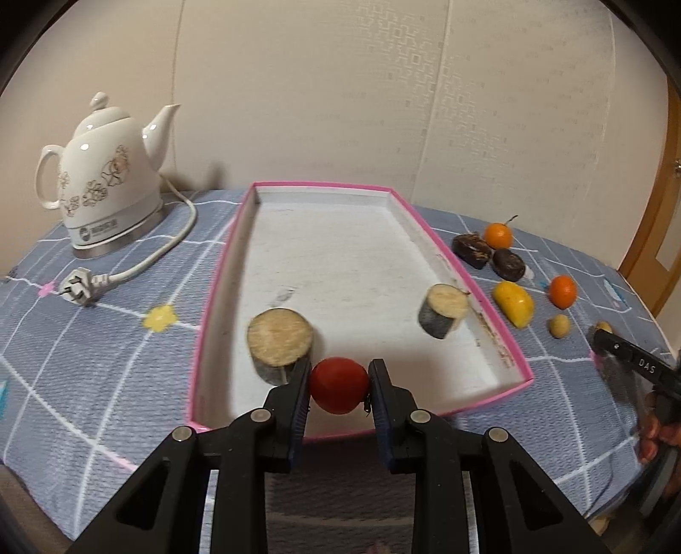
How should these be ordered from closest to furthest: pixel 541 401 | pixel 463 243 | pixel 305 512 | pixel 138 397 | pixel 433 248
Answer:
1. pixel 305 512
2. pixel 138 397
3. pixel 541 401
4. pixel 433 248
5. pixel 463 243

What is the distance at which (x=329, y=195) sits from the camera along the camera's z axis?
320 mm

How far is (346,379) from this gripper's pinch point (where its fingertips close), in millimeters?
29

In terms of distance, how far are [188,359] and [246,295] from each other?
2.63 inches

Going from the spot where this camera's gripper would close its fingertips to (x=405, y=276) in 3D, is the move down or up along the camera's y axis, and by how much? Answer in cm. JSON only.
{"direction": "up", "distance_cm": 5.2}

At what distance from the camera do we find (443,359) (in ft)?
0.534

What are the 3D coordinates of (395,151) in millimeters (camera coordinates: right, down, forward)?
(83, -211, 333)

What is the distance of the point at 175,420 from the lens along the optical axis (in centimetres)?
10.9

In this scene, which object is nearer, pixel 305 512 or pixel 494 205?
pixel 305 512

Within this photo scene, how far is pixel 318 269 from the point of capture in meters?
0.220

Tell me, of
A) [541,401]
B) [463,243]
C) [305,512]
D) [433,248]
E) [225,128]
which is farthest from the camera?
[225,128]

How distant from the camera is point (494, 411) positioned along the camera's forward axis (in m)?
0.134

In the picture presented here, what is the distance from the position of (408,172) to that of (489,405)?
33.9 centimetres

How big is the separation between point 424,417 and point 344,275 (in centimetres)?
15.6

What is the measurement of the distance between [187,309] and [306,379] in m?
0.120

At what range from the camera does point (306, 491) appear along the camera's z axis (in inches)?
3.78

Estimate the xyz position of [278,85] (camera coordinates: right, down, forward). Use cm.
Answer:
(-8.2, -28.7, 26.5)

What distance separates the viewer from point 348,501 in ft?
0.307

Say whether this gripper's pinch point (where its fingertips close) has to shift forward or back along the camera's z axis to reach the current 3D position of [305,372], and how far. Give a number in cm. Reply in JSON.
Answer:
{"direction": "back", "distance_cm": 2.6}

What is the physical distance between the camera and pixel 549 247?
0.374 meters

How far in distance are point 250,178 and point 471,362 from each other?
376 mm

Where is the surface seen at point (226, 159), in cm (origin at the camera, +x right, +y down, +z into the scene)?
(-17.1, -20.9, 33.2)

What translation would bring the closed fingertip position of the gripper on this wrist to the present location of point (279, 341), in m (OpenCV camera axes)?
(-0.029, -0.012, -0.003)

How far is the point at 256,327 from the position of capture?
0.131m

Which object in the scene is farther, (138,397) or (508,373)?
(508,373)

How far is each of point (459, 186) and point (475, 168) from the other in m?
0.042

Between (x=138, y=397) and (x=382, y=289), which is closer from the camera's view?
(x=138, y=397)
